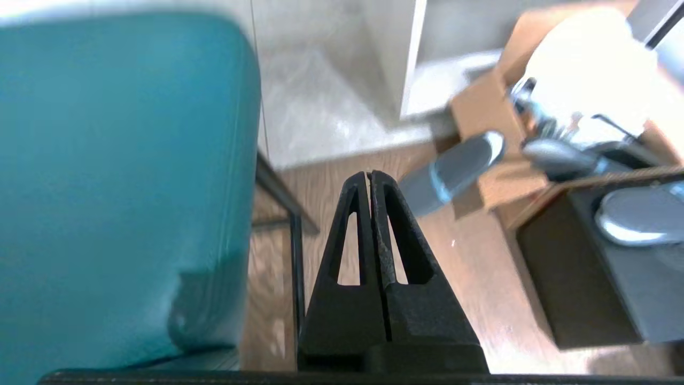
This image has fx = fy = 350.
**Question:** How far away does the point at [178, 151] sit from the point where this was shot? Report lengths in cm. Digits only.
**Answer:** 22.9

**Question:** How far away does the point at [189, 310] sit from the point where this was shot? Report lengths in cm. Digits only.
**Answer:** 19.0

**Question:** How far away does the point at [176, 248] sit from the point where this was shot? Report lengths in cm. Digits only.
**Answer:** 20.2

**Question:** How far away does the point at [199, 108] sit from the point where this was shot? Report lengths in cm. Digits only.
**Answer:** 24.5

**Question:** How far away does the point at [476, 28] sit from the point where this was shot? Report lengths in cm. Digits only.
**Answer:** 96.1

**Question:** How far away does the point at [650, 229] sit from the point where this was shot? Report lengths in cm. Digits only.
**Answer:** 51.4

